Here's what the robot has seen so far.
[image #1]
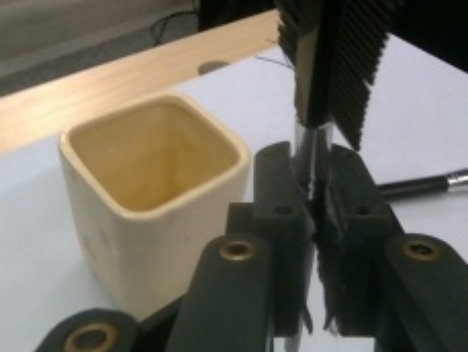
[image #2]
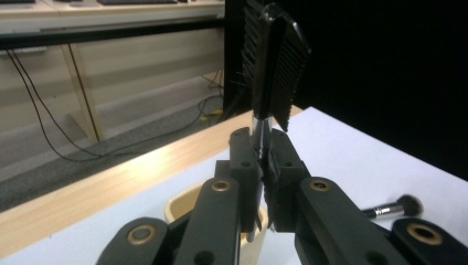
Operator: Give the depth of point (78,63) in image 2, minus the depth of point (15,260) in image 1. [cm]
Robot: 87.9 centimetres
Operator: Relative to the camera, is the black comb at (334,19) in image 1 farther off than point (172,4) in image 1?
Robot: No
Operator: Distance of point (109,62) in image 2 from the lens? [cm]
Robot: 128.1 centimetres
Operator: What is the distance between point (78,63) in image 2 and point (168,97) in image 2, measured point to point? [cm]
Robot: 77.2 centimetres
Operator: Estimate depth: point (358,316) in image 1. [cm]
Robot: 8.1 centimetres
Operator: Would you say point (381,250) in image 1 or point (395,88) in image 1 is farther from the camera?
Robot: Point (395,88) in image 1
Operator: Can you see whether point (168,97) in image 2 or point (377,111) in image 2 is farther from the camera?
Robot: Point (168,97) in image 2
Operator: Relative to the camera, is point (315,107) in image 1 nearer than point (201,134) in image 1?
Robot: Yes
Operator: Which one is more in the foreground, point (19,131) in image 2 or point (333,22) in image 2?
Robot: Point (333,22) in image 2
